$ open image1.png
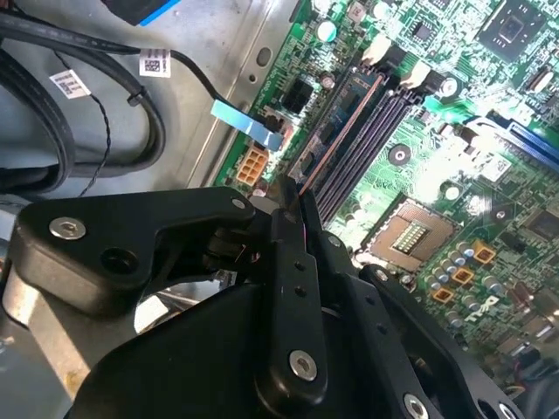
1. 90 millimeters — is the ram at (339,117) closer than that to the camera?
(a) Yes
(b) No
b
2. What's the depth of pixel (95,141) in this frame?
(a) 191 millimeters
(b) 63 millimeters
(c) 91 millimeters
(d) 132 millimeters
a
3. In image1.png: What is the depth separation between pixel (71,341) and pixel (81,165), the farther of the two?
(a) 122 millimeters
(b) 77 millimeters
a
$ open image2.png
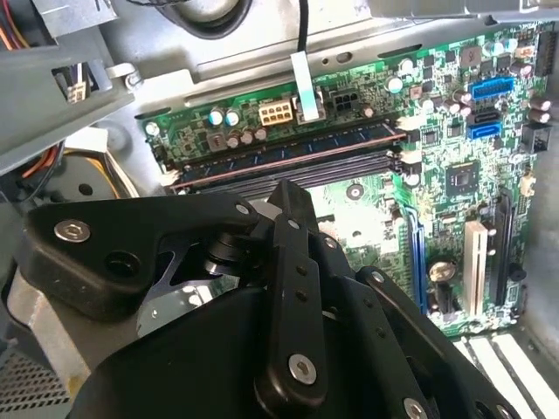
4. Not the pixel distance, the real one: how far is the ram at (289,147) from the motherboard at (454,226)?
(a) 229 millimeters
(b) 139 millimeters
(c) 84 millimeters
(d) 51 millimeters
b
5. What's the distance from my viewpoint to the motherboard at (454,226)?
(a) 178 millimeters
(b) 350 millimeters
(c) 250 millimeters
c
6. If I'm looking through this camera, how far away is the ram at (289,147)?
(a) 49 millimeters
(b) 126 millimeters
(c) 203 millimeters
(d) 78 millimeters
c
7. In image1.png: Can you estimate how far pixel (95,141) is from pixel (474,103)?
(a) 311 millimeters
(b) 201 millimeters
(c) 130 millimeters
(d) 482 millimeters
b
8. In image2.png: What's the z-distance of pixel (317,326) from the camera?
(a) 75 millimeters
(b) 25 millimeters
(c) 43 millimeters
a
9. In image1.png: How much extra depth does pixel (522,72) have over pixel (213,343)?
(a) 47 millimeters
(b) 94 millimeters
b
